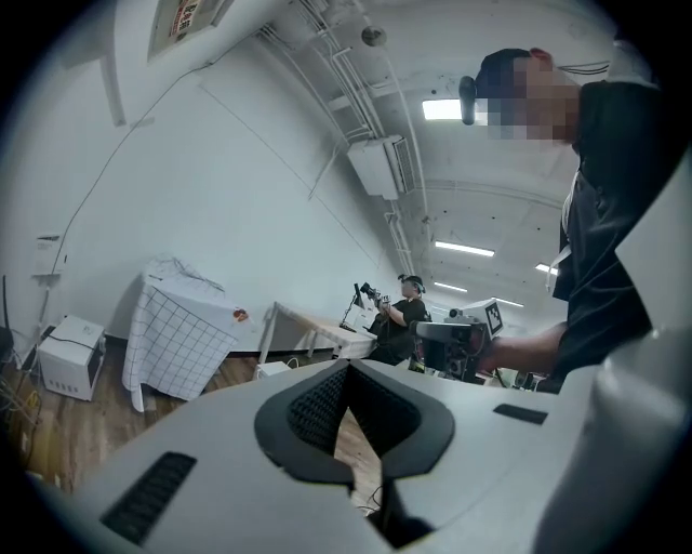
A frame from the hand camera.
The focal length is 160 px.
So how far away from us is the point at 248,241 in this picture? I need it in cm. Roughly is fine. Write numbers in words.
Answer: One hundred forty centimetres
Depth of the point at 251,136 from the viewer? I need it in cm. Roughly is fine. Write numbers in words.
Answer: One hundred ten centimetres
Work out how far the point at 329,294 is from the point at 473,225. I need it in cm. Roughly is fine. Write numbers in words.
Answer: Three hundred forty-six centimetres
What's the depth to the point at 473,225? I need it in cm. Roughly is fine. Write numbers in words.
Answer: Three hundred three centimetres
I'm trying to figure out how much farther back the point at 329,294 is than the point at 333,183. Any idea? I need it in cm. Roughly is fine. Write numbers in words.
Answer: Forty-six centimetres
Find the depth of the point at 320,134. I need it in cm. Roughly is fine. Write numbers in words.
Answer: One hundred seventy centimetres
